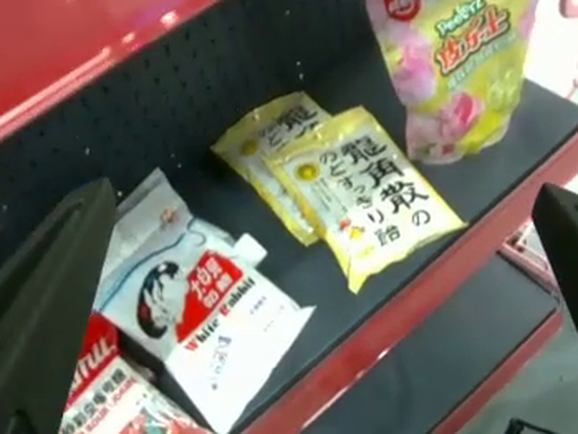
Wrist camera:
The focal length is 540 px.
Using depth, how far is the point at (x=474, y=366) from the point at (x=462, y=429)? Roughly 5.0 inches in a straight line.
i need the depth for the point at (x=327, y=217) It's about 21.4 inches away.
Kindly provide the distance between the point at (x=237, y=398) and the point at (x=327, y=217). ~7.5 inches
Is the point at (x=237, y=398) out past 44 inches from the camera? no
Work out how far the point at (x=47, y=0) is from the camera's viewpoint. Its depth is about 6.0 inches.
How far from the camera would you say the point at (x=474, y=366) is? That's 33.3 inches.
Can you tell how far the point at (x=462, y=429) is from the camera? Around 35.2 inches.
